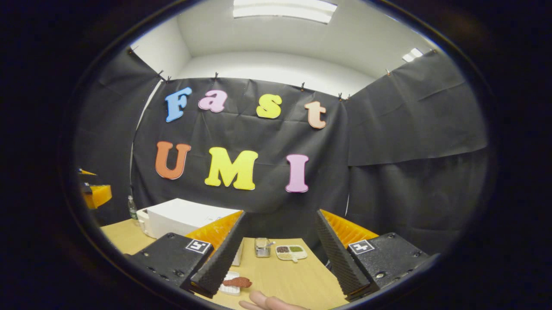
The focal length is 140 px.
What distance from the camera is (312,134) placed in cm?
102.2

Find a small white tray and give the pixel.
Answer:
(228,289)

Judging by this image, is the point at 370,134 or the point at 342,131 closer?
the point at 370,134

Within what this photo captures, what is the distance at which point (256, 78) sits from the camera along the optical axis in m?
1.175

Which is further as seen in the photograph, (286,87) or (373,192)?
(286,87)

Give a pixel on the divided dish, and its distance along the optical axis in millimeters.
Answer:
(291, 252), 570 millimeters

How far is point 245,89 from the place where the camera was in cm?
102.1

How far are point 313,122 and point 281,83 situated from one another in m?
0.507

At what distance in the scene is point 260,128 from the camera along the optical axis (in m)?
0.972

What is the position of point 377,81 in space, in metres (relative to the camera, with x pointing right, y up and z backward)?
(0.737, 0.647, -0.657)

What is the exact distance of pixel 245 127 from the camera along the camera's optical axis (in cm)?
96.2

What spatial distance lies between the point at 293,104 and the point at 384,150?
79.1 cm

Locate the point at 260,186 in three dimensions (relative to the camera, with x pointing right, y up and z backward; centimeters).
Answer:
(-11.8, -21.9, -90.0)

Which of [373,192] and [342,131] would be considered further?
[342,131]

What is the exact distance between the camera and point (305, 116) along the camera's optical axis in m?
1.035

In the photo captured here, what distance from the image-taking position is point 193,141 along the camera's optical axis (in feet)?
2.841

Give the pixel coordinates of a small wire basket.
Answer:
(261, 247)

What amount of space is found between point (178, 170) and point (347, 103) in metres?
1.531

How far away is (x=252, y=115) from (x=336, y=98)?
0.806 meters

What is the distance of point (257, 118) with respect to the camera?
3.233ft
